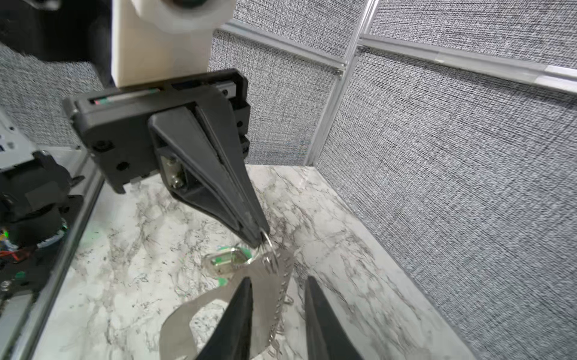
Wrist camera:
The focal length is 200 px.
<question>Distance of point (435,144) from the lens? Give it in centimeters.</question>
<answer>52.2 cm</answer>
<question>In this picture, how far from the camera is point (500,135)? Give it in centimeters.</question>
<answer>41.9 cm</answer>
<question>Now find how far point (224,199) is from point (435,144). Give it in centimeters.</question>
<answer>60.6 cm</answer>
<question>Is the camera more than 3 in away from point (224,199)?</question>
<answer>Yep</answer>
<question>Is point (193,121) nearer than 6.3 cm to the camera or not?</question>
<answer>Nope</answer>
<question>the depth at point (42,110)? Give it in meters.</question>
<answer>0.519 m</answer>
